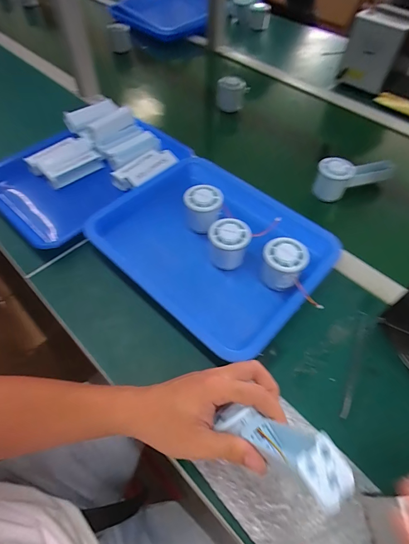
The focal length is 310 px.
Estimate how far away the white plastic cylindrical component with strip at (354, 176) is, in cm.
57.5
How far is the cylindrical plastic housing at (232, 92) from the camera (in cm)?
73.9
